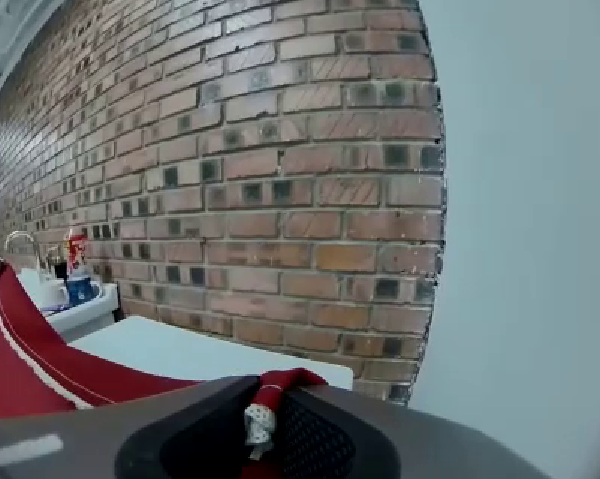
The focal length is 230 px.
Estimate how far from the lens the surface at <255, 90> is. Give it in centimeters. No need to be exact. ~43 centimeters.
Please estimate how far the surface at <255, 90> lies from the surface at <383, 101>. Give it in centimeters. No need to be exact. ~25 centimeters.
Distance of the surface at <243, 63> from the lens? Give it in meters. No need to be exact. ~0.43 meters.
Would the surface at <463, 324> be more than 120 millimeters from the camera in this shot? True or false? True.
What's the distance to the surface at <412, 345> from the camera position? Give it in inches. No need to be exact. ~16 inches.
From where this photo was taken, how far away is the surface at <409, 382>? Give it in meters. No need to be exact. ~0.42 meters.
